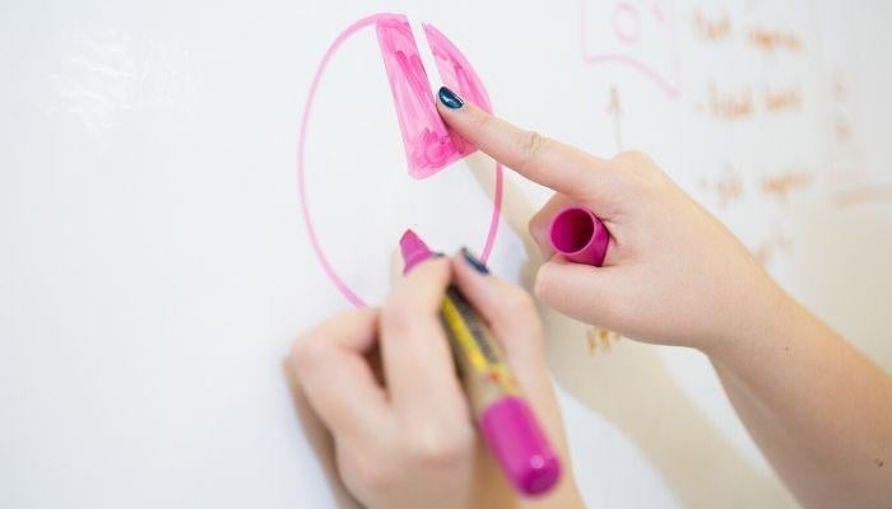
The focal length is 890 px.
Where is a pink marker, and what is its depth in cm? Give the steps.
Pixel: (492, 388)
Opposite edges: (410, 230), (546, 490)
Size in the image = sqrt((546 - 410)**2 + (490 - 230)**2) = 293 px
Actual size ~ 9.5 cm
Distance from the camera = focal length * actual size / size in the image = 890 * 9.5 / 293 = 28.9 cm
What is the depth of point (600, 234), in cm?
40.4
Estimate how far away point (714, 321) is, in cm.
42.0
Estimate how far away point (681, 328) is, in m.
0.42
